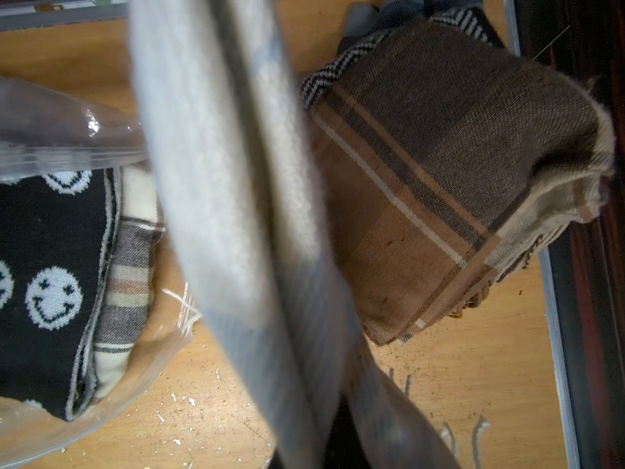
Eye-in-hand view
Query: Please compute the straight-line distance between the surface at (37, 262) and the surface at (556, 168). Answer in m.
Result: ~0.470 m
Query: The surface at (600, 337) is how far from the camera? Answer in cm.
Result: ~32.9 cm
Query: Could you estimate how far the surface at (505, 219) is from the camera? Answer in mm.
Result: ~195 mm
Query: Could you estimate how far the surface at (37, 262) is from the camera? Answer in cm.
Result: ~27.1 cm
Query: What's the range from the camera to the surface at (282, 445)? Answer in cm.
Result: ~6.4 cm
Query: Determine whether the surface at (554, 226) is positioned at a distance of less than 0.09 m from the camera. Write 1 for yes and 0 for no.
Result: 0
